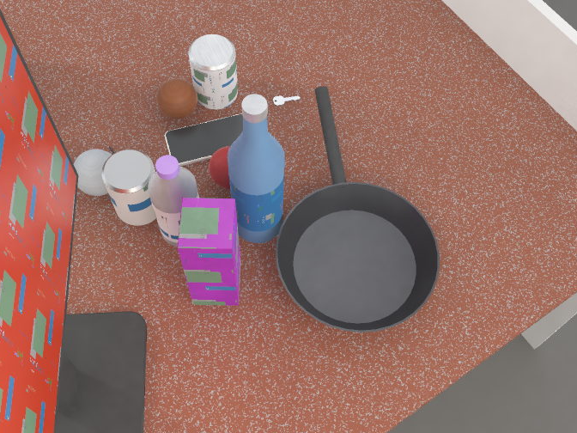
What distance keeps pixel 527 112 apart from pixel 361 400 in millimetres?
581

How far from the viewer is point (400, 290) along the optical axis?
103.6cm

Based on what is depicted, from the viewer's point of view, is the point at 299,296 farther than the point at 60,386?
Yes

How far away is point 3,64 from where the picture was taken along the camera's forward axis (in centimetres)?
69.2

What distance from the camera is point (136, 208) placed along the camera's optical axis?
102.6cm

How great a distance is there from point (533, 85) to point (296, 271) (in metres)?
0.547

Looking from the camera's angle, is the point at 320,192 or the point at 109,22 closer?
the point at 320,192

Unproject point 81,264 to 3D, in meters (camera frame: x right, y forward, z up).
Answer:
(-0.310, 1.048, -0.071)

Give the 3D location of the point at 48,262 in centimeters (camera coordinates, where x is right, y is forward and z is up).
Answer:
(-27.8, 81.2, -5.3)

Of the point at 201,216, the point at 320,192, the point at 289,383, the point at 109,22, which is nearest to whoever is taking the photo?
the point at 201,216

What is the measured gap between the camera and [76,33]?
1.253m

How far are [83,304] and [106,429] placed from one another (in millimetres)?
188

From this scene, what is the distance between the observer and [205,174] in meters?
1.125

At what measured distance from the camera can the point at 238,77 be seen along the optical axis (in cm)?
121.7

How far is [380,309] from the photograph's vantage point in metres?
1.021

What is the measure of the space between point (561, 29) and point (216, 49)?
1.790ft

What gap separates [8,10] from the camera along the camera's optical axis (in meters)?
1.274
